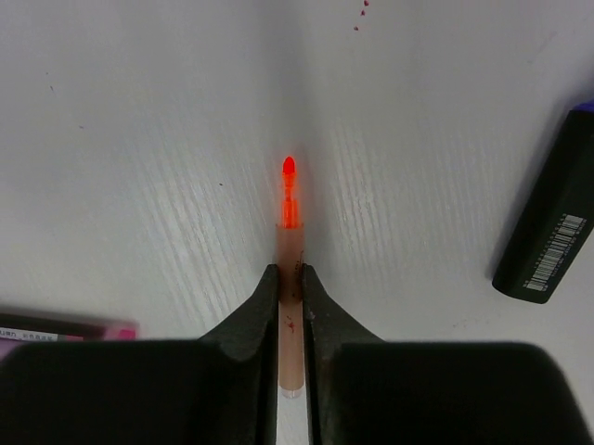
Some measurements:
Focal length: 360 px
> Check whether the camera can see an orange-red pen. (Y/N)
Y
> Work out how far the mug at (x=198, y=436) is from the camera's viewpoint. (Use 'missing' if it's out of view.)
missing
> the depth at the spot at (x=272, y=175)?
Approx. 14.0 cm
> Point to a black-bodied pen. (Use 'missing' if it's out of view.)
(x=548, y=222)
